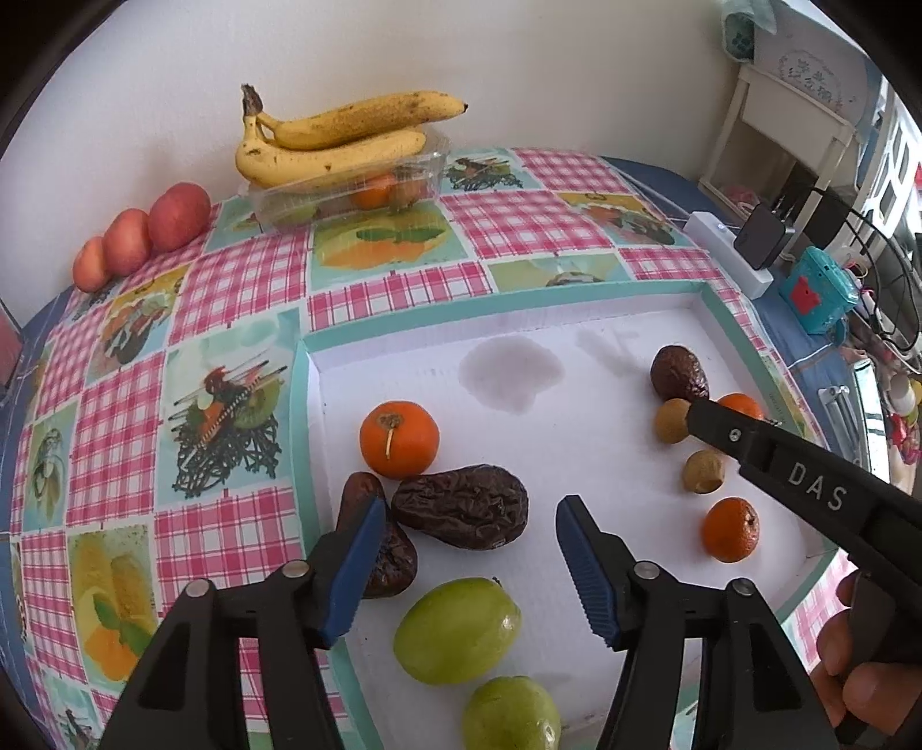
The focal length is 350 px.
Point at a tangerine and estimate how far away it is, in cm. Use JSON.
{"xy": [398, 439], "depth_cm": 14.4}
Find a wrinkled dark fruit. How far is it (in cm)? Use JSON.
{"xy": [464, 505], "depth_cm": 13.4}
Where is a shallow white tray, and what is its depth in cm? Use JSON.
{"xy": [519, 358], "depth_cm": 20.5}
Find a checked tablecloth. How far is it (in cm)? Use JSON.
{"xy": [242, 289], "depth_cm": 22.2}
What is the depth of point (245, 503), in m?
0.156
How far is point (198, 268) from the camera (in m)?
0.240
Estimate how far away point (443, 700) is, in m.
0.117
